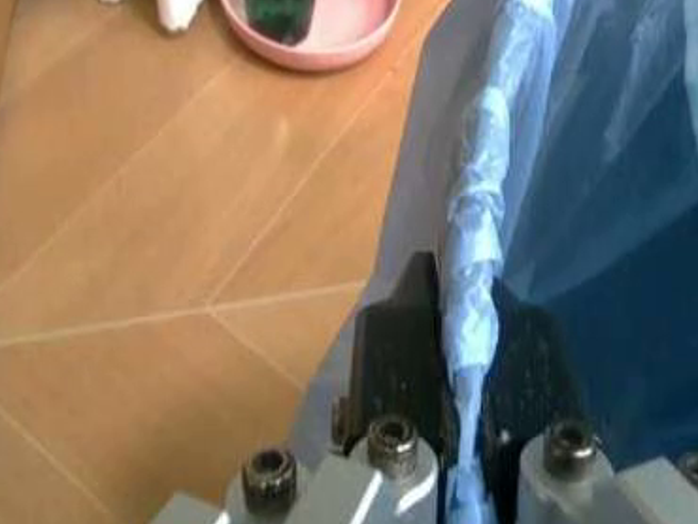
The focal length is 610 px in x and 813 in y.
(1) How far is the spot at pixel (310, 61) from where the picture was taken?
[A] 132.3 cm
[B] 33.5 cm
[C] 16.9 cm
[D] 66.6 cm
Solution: [D]
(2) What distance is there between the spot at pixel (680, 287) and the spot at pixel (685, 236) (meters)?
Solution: 0.020 m.
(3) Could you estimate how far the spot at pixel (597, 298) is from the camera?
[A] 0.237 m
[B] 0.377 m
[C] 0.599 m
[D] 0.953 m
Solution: [A]
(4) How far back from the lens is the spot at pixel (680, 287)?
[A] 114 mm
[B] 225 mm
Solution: [B]
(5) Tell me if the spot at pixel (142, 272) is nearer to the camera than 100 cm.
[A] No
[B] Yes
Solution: [B]
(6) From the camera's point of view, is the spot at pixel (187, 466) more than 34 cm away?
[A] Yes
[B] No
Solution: [A]
